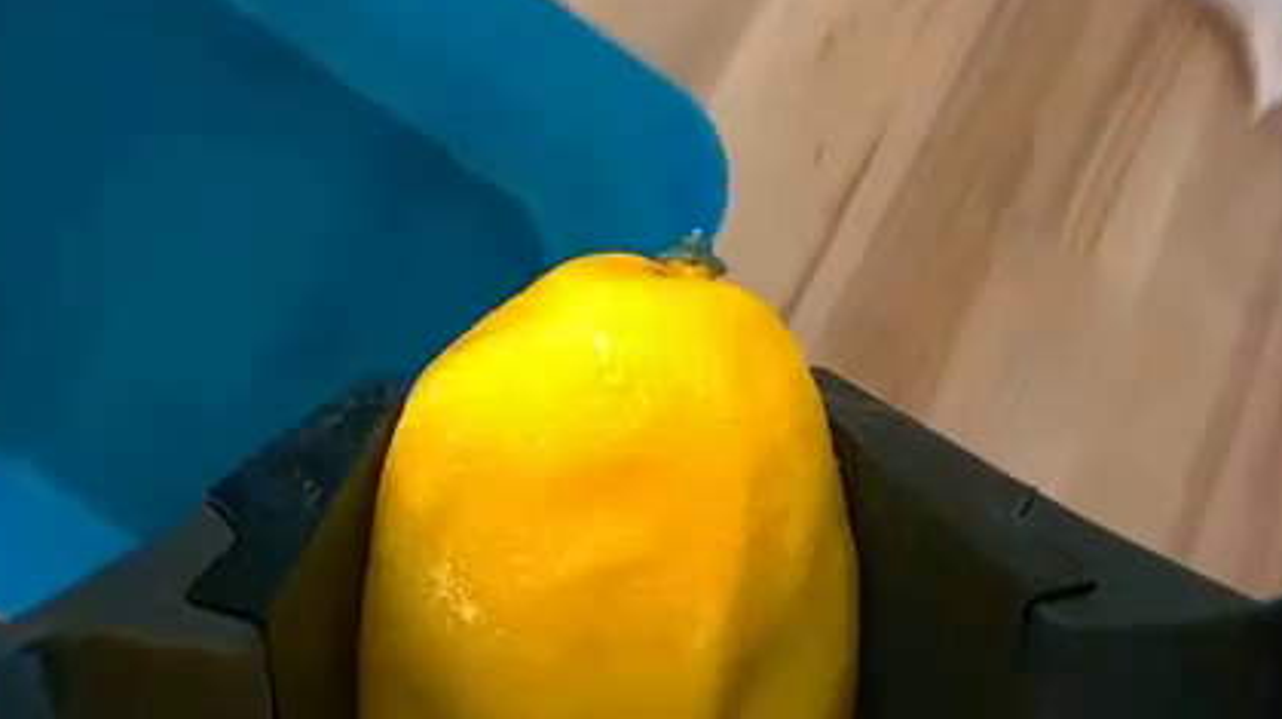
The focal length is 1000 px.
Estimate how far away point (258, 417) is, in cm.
20.5
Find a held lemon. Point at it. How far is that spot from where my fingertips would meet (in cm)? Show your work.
Where the fingertips would meet: at (594, 426), depth ≈ 11.0 cm
Held lemon: at (610, 536), depth ≈ 7.3 cm
Ahead = object depth - fingertip depth = 7.3 - 11.0 = -3.7 cm
Right of the fingertips ≈ -0.2 cm
Down from the fingertips ≈ 0.2 cm
Total distance = √(ahead² + right² + down²) = √((-3.7)² + (-0.2)² + 0.2²) = 3.7 cm
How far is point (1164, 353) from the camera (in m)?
0.27
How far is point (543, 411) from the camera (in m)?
0.08
